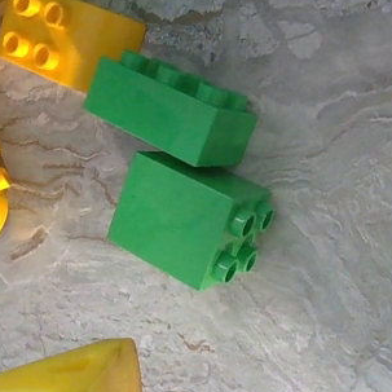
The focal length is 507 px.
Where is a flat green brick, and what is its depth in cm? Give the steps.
Pixel: (168, 108)
Opposite edges: (93, 77), (247, 143)
Size in the image = √((247 − 93)² + (143 − 77)²) = 168 px
True size ≈ 5.6 cm
Depth = focal length × true size ÷ size in the image = 507 × 5.6 ÷ 168 = 16.9 cm
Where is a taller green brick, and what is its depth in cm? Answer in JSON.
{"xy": [192, 216], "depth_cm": 15.5}
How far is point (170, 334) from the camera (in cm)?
19.6
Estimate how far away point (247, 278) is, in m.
0.183
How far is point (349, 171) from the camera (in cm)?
16.8
